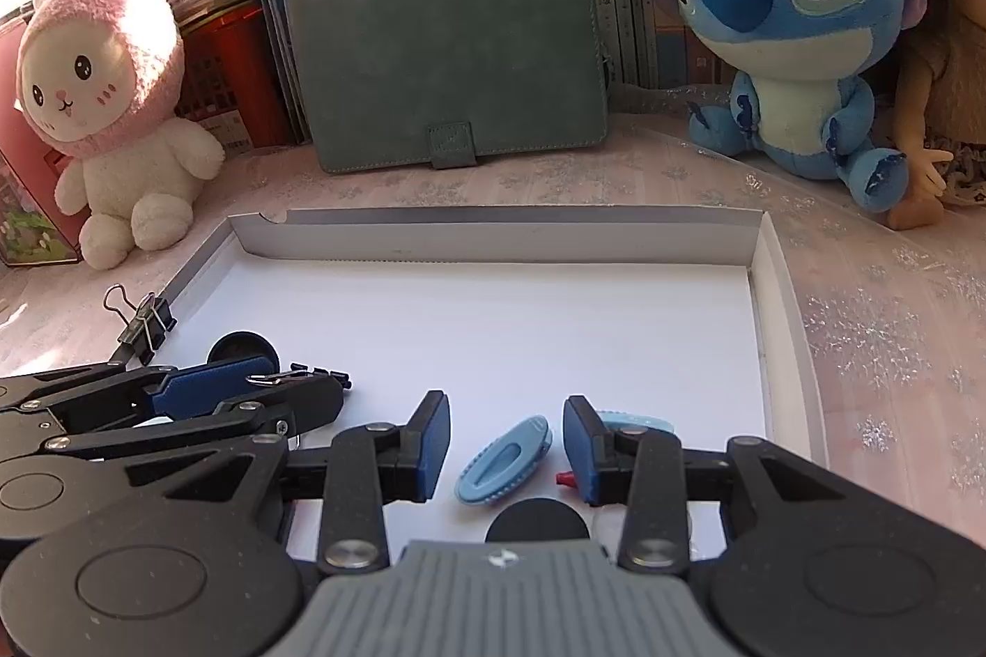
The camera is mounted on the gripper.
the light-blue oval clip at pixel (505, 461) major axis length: 1.5 inches
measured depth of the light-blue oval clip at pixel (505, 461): 6.6 inches
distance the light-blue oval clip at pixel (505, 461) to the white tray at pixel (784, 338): 4.3 inches
